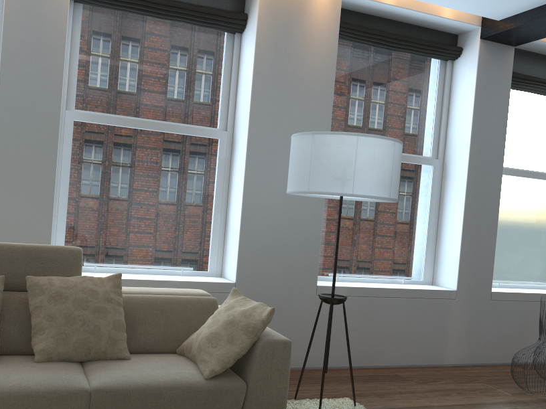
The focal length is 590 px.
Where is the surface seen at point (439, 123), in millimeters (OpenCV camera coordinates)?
(1549, -752, 5638)

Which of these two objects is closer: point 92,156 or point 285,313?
point 92,156

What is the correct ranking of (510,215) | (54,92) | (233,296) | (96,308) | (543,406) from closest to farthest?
(96,308)
(233,296)
(54,92)
(543,406)
(510,215)

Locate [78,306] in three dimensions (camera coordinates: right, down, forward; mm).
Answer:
(-1008, 532, 3024)

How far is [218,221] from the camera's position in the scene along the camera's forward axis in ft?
15.6

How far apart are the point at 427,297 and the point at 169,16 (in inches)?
124

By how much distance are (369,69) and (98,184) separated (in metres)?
2.57

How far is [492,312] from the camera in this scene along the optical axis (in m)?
5.49

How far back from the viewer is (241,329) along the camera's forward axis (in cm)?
303

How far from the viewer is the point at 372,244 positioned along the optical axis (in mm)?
5342

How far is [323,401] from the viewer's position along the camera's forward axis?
3879 mm

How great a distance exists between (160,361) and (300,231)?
1.88 meters

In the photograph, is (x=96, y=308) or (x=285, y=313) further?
(x=285, y=313)

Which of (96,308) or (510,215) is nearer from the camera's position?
(96,308)

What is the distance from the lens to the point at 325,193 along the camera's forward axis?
3468 mm

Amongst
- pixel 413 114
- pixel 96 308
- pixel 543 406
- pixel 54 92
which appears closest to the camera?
pixel 96 308

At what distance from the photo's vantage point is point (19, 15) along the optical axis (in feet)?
12.5

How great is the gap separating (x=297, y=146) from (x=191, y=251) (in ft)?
4.88

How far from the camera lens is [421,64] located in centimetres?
555

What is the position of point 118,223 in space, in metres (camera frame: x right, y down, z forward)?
(-1.17, 0.14, 4.43)

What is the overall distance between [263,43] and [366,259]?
209cm

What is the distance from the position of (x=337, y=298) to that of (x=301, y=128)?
1.54m

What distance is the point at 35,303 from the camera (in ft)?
9.86
